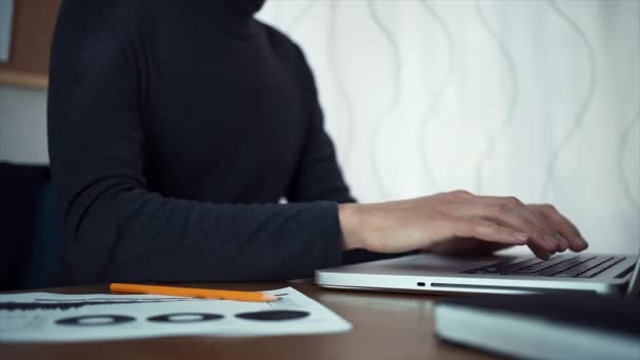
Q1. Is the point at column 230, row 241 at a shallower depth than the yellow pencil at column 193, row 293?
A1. no

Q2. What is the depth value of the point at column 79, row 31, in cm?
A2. 121.6 cm

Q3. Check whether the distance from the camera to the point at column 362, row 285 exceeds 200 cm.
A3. no

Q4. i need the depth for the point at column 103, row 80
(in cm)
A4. 119.8 cm

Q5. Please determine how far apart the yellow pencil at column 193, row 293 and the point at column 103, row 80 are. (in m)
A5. 0.424 m

